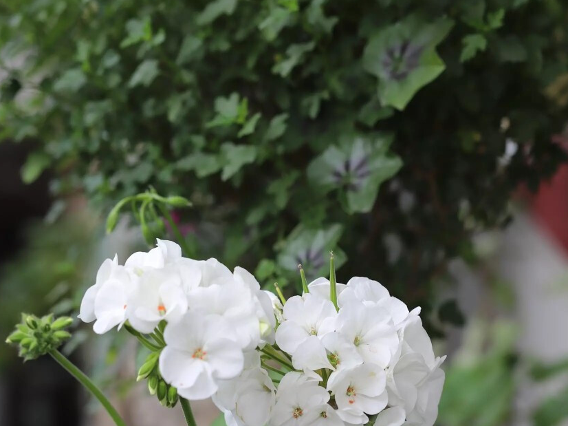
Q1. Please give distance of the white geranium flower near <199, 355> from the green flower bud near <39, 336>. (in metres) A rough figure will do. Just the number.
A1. 0.11

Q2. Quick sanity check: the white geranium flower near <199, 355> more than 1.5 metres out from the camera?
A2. no

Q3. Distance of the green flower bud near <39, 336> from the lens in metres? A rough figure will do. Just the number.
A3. 0.73

